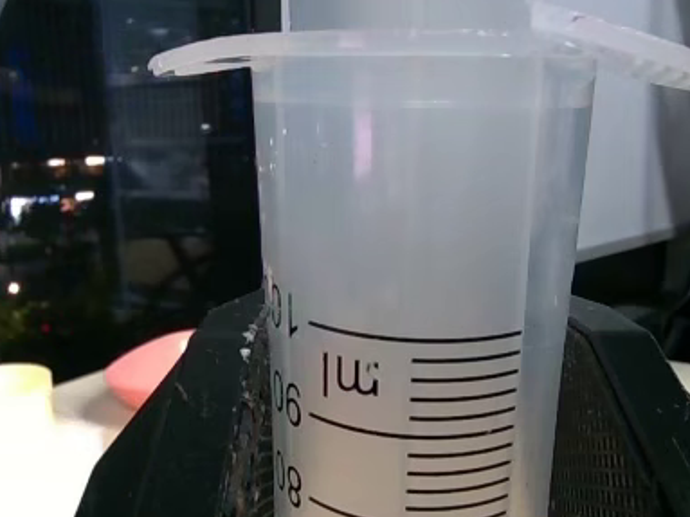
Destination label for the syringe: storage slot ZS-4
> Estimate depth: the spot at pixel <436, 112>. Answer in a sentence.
The camera is separated from the spot at pixel <436, 112> by 6.7 centimeters.
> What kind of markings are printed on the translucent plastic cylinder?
It has black graduation lines with numbers and the unit ml.
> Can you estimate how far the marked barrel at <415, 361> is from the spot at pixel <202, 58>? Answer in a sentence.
Between the spot at pixel <202, 58> and the marked barrel at <415, 361>, the distance is 4.0 centimeters.
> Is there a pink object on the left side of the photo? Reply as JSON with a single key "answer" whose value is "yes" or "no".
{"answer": "yes"}
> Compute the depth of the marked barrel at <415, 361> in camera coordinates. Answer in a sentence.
By my estimate, the marked barrel at <415, 361> is 7.1 centimeters from the camera.
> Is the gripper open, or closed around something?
Closed around the translucent cylinder
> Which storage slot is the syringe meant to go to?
The syringe should go to storage slot ZS-4.
